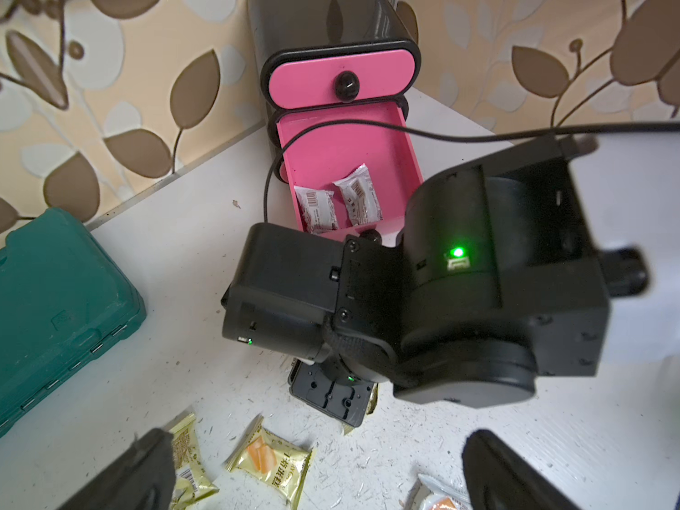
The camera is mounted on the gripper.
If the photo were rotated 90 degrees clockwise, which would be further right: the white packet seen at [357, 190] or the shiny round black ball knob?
the shiny round black ball knob
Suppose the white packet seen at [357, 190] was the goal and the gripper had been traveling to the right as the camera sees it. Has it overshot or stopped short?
stopped short
